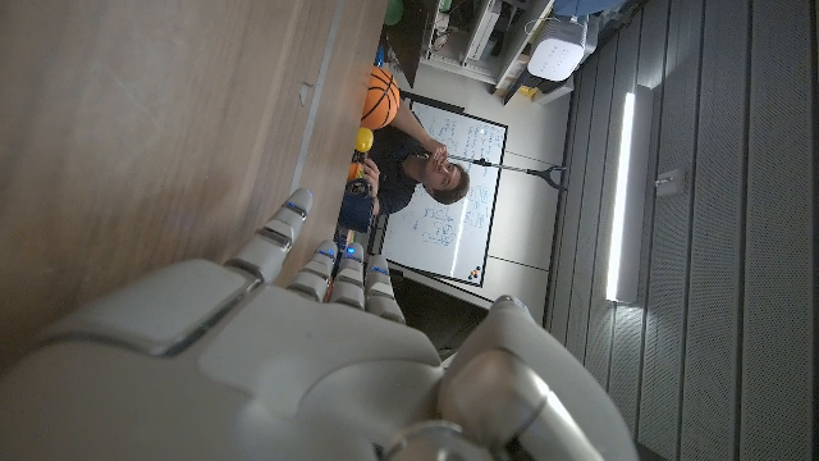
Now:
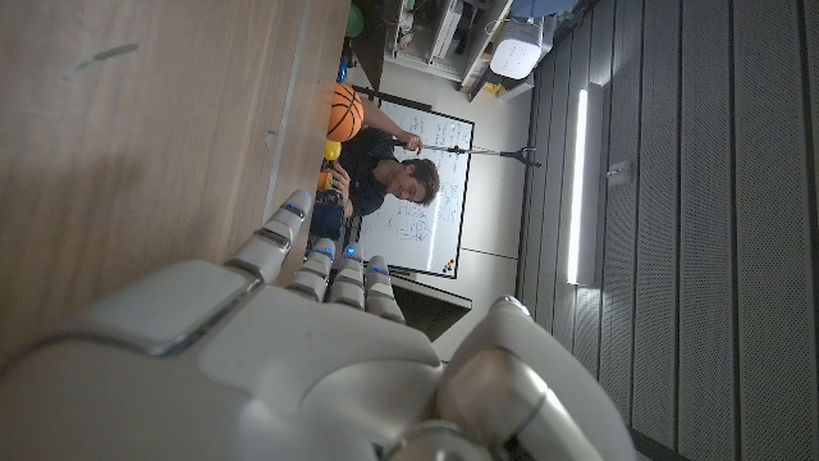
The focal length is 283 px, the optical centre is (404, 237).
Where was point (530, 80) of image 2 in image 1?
[570, 83]
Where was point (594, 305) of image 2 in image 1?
[636, 325]
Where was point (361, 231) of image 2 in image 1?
[386, 232]
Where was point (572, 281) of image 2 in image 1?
[611, 297]
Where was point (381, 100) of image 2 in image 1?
[413, 101]
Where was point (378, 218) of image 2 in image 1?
[403, 219]
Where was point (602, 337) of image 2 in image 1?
[645, 359]
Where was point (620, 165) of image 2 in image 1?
[671, 174]
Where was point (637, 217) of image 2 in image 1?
[691, 230]
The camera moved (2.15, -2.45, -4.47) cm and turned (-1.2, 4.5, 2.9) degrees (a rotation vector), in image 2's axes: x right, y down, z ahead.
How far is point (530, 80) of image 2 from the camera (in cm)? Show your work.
Same point in image 1: (570, 83)
Lens distortion: small, but non-square pixels can throw off triangulation
Estimated depth: about 247.2 cm
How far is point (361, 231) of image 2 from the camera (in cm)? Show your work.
Same point in image 1: (386, 232)
Lens distortion: small
With the camera's turn undone = (386, 232) rotated by (1.2, -4.5, -2.9) degrees = (363, 227)
Parallax in y = 227 - 231 = -4 px, too small to triangulate
Estimated depth: about 204.0 cm
